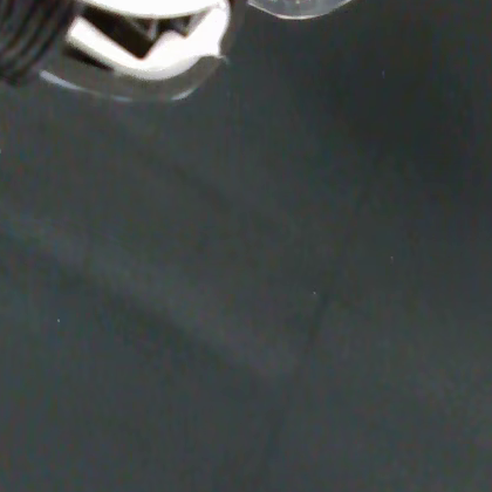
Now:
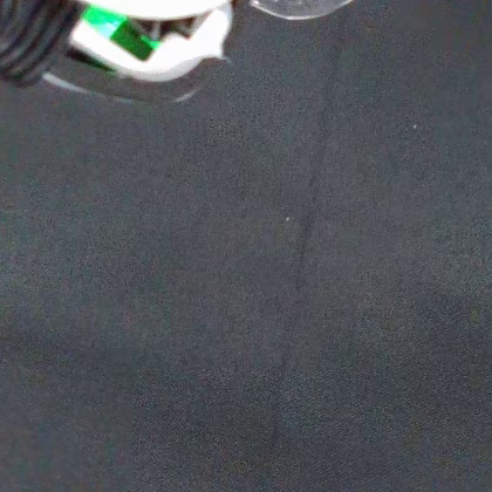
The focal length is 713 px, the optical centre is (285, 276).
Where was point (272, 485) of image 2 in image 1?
[277, 436]
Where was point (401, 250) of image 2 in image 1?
[370, 325]
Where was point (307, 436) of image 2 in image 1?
[300, 415]
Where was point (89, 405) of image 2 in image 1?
[194, 365]
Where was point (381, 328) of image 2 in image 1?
[350, 366]
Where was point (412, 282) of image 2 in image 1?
[371, 345]
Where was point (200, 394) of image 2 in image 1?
[251, 375]
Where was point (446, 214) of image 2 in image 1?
[398, 311]
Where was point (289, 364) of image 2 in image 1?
[299, 373]
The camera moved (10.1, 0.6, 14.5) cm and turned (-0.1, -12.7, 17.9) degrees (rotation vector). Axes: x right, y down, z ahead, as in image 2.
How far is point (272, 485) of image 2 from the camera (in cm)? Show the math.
Match in image 1: (277, 436)
Lens distortion: small
Corrected for the turn = (277, 436) rotated by (0.1, 12.7, -17.9) degrees = (486, 409)
Disparity in x = 486 − 272 = 214 px
Pixels from centre = 486 − 285 = 201 px
Depth = (focal length × move right − pixels from centre × move ahead) ÷ disparity = (713 × 10.1 − 201 × 14.5) ÷ 214 = (7201.3 − 2914.5) ÷ 214 = 4286.8 ÷ 214 = 20.0 cm
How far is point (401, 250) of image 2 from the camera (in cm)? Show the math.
Match in image 1: (370, 325)
Lens distortion: small
Corrected for the turn = (370, 325) rotated by (0.1, 12.7, -17.9) degrees = (546, 271)
Disparity in x = 546 − 401 = 145 px
Pixels from centre = 546 − 285 = 261 px
Depth = (focal length × move right − pixels from centre × move ahead) ÷ disparity = (713 × 10.1 − 261 × 14.5) ÷ 145 = (7201.3 − 3784.5) ÷ 145 = 3416.8 ÷ 145 = 23.6 cm
